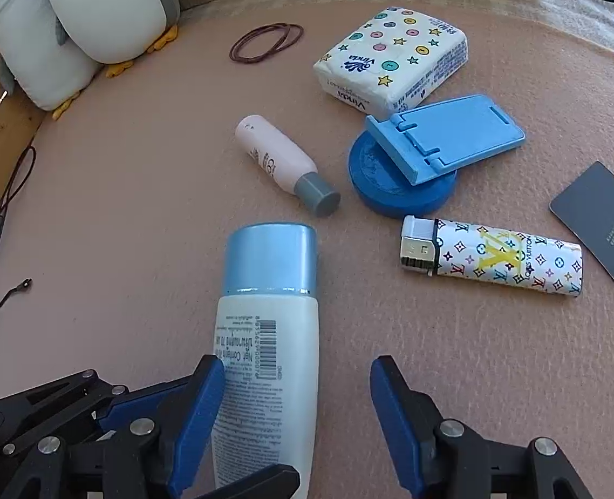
Estimate depth: pixel x=470, y=127.
about 13.5 cm
Range to pixel x=286, y=467?
about 9.2 cm
Q: distance between pixel x=147, y=169 and pixel x=470, y=127?
about 20.8 cm
how far away is pixel x=72, y=399 from the camera in this shot
about 11.7 cm
